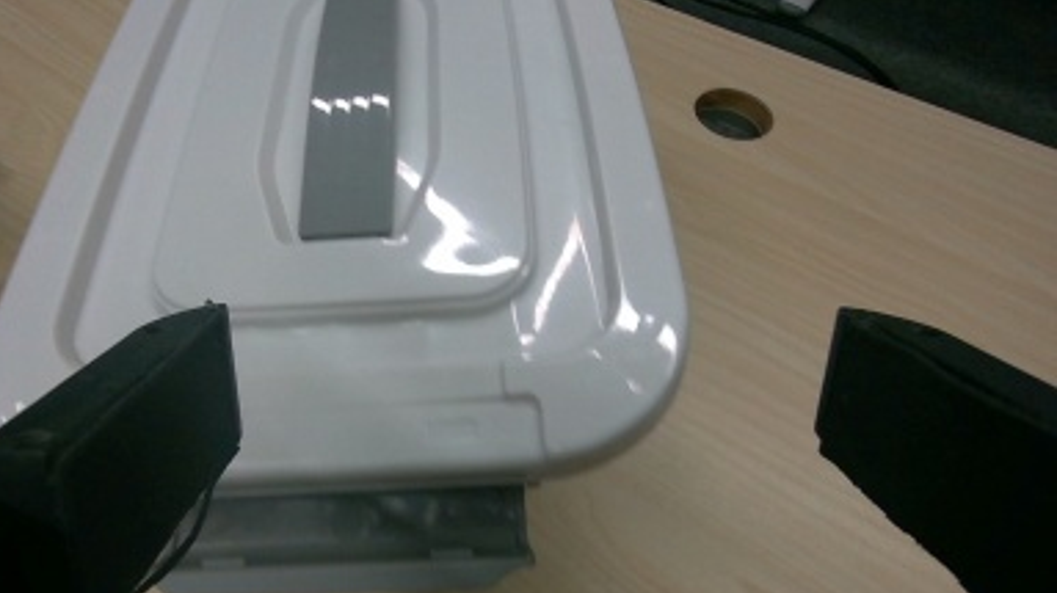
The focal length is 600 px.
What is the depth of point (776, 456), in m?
0.262
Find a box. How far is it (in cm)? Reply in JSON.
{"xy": [233, 213], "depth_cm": 16.7}
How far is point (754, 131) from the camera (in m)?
0.392
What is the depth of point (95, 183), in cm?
17.2
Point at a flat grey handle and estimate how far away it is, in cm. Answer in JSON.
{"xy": [354, 106], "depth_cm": 18.8}
